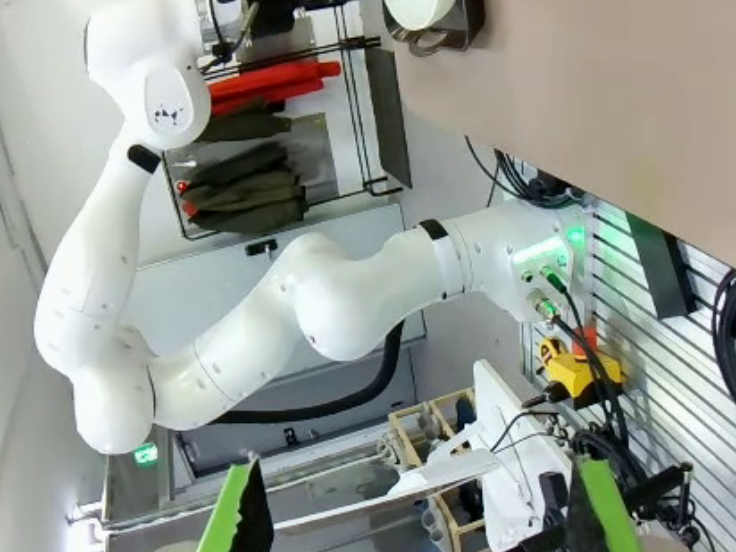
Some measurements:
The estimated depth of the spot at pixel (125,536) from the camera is 3.0 metres.
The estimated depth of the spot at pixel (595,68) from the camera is 0.5 metres.
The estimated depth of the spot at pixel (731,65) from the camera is 0.3 metres.
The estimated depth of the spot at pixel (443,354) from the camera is 4.4 metres.
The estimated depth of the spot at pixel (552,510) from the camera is 1.0 metres.
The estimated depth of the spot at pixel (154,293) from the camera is 4.3 metres.
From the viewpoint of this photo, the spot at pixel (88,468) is 3.5 metres away.
